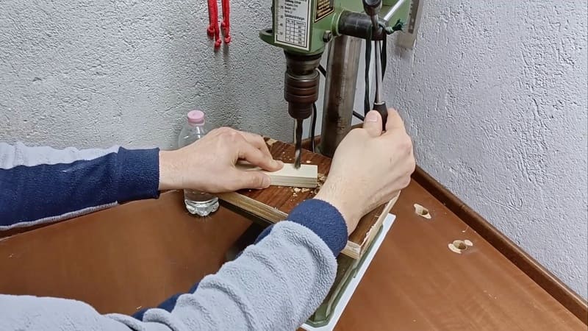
The plastic water bottle — how long is it? Round it. 9 inches
Which of the two, the plastic water bottle or the drill bit, is further from the camera? the plastic water bottle
